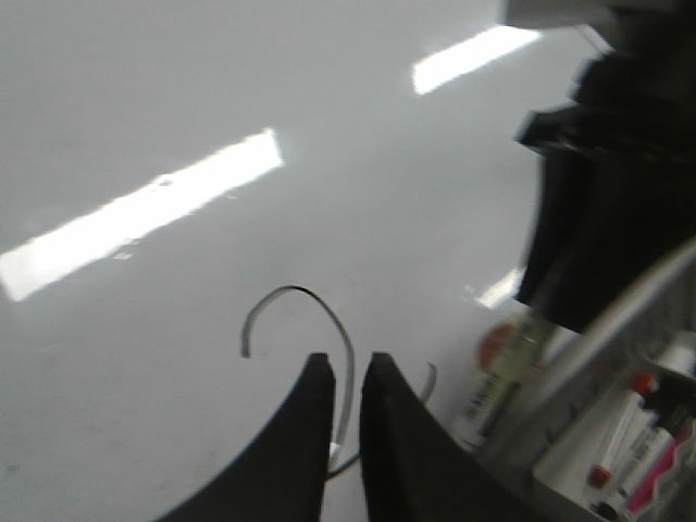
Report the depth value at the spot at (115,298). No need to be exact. 12 inches
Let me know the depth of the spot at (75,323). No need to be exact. 11 inches
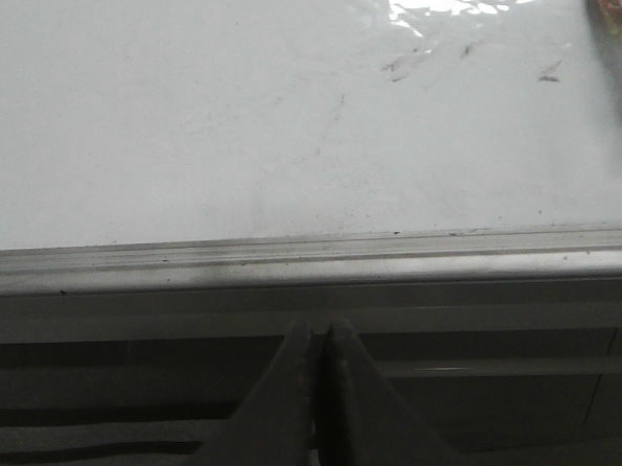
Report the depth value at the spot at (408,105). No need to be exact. 8 inches
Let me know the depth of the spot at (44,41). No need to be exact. 9 inches
